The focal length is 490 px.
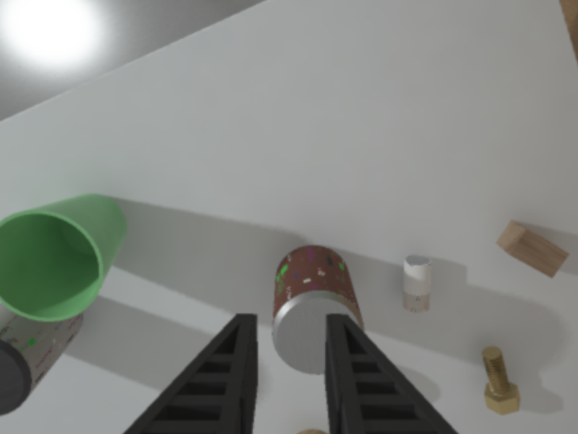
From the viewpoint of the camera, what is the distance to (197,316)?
1.688 ft

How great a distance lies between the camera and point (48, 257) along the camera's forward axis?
1.498 feet

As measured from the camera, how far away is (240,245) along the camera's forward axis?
1.614 feet

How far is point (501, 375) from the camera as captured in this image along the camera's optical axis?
19.98 inches

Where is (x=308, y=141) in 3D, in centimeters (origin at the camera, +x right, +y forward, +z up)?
(1.8, 46.1, 7.1)

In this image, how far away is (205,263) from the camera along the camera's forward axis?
0.497 meters

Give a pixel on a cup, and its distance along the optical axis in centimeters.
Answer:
(54, 256), 46.3 centimeters

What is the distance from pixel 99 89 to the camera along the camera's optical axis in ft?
1.466

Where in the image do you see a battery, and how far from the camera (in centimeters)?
[416, 283], 47.6 centimeters

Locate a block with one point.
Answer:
(531,249)

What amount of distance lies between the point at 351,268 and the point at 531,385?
9.48 inches

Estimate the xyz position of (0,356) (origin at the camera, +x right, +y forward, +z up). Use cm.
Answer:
(-22.5, 40.2, -10.9)

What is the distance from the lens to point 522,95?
0.448 meters

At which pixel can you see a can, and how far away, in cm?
(307,304), 38.9 cm

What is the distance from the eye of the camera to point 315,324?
39.4 cm

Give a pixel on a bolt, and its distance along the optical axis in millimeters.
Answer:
[498,383], 512 millimeters
